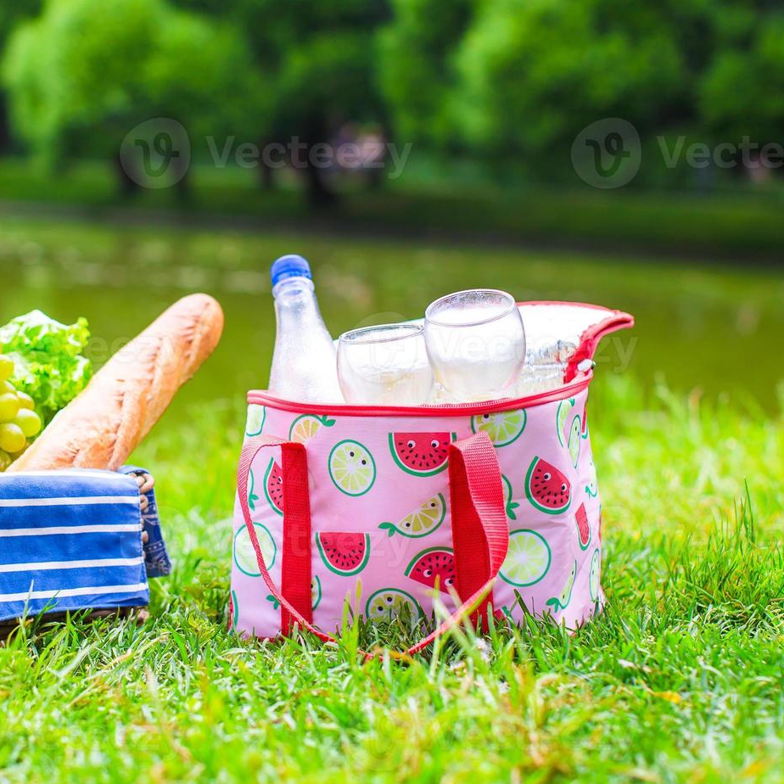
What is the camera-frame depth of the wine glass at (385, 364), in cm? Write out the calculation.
Opposite edges: (337, 370), (432, 370)
Actual size parallel to the image plane: about 17.2 cm
Size in pixels = 432 - 337 = 95 px
Focal length: about 1190 px
Depth = focal length * actual size / size in pixels = 1190 * 17.2 / 95 = 215.5 cm
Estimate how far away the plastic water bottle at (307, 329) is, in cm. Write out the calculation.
Opposite edges: (305, 258), (305, 402)
Actual size parallel to the image plane: about 27.9 cm
Size in pixels = 402 - 258 = 144 px
Depth = focal length * actual size / size in pixels = 1190 * 27.9 / 144 = 230.6 cm
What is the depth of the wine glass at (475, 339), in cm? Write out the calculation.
Opposite edges: (475, 289), (475, 402)
Actual size parallel to the image plane: about 19.7 cm
Size in pixels = 402 - 289 = 113 px
Depth = focal length * actual size / size in pixels = 1190 * 19.7 / 113 = 207.5 cm
